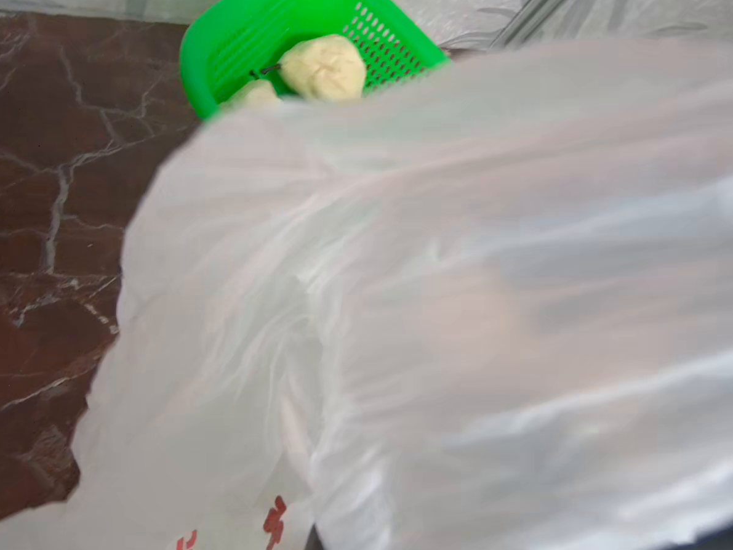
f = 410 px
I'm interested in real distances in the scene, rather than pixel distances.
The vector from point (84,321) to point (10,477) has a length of 4 inches.
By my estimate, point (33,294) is 11 inches from the camera.
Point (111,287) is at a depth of 12 inches.
